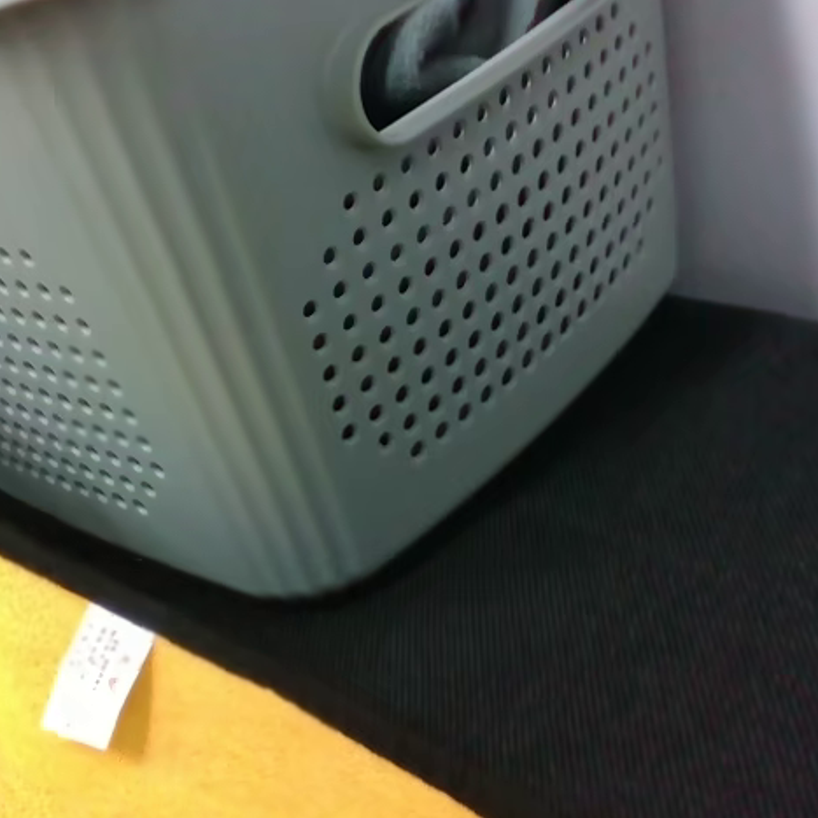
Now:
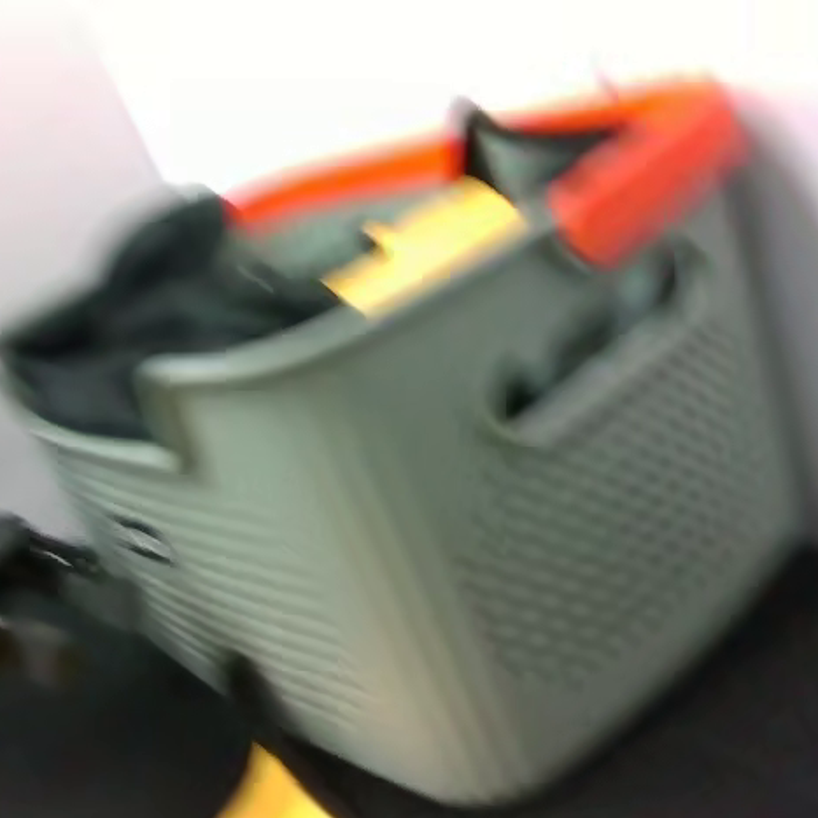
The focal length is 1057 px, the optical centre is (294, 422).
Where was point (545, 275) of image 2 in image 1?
out of view
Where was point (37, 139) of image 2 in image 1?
out of view
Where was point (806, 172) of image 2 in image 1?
out of view
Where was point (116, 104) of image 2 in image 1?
out of view
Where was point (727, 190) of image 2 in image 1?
out of view
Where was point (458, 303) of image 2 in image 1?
out of view
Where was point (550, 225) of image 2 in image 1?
out of view
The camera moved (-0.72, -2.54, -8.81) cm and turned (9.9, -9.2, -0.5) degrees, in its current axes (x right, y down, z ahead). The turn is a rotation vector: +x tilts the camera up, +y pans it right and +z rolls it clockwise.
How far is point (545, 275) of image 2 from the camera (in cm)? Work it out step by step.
In image 1: out of view, so can't triangulate
Depth ≈ 35.3 cm
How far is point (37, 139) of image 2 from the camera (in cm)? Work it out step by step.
In image 1: out of view, so can't triangulate
Depth ≈ 73.3 cm
